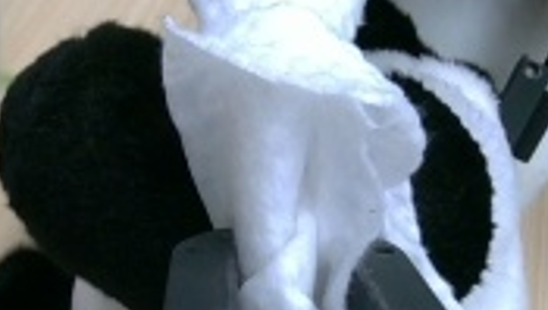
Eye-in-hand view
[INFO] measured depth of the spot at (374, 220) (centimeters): 9
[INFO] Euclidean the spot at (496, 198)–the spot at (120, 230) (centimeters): 8
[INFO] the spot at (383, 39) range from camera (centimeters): 17
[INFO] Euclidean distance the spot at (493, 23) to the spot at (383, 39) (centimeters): 4
